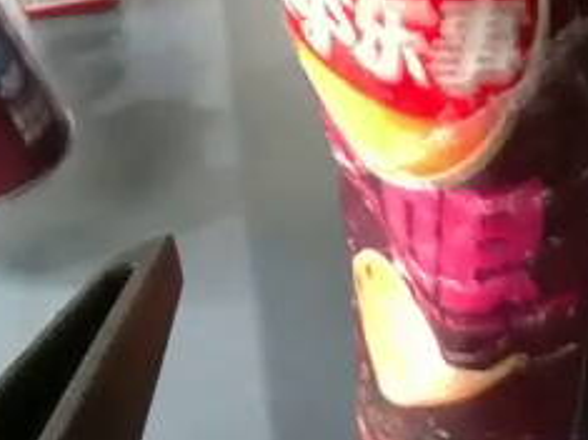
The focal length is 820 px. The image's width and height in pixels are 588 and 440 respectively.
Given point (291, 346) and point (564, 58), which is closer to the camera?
point (564, 58)

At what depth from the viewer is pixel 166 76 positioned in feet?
1.358

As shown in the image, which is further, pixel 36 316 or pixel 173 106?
pixel 173 106

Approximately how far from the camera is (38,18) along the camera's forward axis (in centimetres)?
46.5

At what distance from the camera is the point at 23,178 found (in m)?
0.305

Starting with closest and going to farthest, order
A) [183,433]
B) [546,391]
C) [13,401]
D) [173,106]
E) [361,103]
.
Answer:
1. [13,401]
2. [361,103]
3. [546,391]
4. [183,433]
5. [173,106]

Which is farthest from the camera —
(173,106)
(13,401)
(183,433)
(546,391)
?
(173,106)

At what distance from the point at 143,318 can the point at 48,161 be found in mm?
213

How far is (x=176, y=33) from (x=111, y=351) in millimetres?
357

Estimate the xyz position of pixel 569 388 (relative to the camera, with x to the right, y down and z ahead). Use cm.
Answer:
(5.4, 3.3, 15.3)

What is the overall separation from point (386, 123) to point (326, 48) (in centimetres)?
1.3

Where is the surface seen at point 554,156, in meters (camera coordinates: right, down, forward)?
(0.037, -0.009, 0.113)

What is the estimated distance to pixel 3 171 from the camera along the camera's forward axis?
30.0 centimetres

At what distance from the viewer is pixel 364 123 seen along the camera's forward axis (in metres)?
0.120

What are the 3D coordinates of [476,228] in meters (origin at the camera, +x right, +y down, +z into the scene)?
(0.028, 0.001, 0.124)

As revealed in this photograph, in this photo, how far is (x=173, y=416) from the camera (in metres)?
0.272

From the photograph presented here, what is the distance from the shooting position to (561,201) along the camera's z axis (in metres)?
0.119

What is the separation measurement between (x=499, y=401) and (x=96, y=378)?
0.086 metres

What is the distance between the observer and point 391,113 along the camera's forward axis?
0.115 m

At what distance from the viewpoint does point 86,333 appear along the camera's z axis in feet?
0.343

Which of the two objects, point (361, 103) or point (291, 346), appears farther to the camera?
point (291, 346)

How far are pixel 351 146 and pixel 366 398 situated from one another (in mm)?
78

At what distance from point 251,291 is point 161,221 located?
0.056 metres
